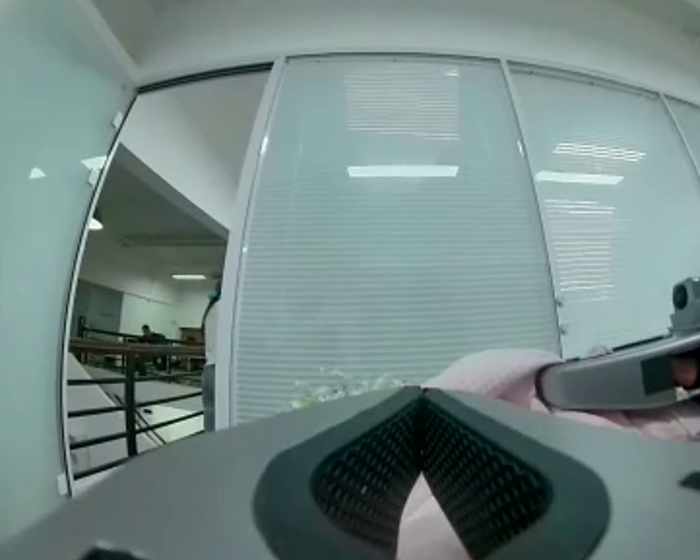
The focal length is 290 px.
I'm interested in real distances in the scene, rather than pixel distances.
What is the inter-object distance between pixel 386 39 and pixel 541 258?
130.9cm

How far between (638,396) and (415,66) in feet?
4.87

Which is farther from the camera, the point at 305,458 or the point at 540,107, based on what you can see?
the point at 540,107

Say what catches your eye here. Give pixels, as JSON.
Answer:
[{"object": "pink cloth", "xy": [441, 545]}]

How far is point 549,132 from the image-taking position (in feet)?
3.18

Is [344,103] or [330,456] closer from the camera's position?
[330,456]

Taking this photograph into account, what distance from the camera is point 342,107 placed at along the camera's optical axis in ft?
3.73

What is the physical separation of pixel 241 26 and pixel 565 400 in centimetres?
211.6

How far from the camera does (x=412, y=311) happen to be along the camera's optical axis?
36.49 inches

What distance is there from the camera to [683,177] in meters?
0.81

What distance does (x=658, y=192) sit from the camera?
829mm

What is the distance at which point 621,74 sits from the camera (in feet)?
3.24

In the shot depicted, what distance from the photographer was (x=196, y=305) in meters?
5.25

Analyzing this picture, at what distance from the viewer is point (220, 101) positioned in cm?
180.3

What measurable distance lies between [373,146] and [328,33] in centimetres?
81.1

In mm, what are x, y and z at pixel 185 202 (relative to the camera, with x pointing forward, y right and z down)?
(2348, -1396, -613)

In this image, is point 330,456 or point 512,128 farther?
point 512,128

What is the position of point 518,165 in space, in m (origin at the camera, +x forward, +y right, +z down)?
(0.960, 0.647, -0.450)
